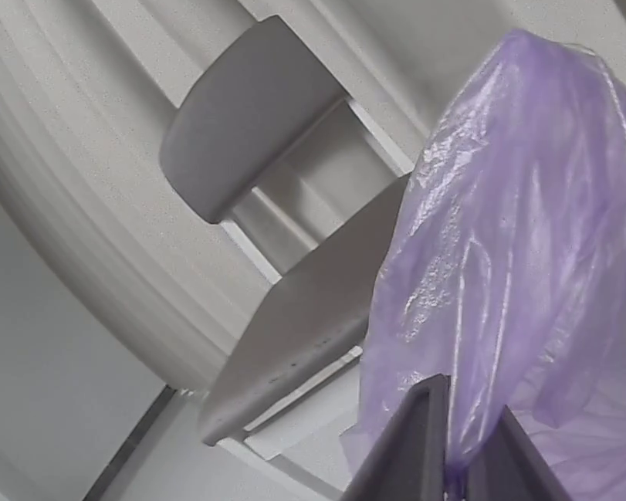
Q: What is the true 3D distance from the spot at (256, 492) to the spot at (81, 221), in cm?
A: Approximately 102.6 centimeters.
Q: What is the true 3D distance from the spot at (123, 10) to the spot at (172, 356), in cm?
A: Approximately 165.9 centimeters.
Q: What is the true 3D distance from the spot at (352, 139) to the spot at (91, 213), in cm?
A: Approximately 93.7 centimeters.
